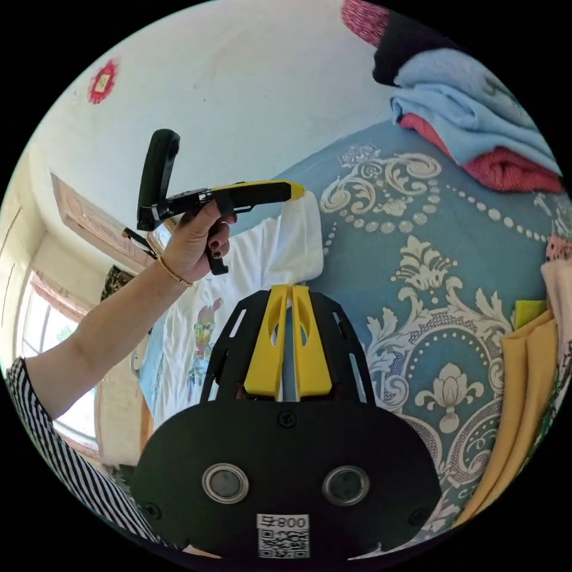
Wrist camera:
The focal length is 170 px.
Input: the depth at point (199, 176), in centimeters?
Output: 56 cm
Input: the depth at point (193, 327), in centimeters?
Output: 43 cm
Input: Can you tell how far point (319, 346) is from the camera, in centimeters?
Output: 8 cm
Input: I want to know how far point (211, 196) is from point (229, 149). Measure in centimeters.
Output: 53 cm
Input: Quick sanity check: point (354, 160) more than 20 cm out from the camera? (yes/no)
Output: Yes
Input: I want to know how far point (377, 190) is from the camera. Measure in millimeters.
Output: 220 mm
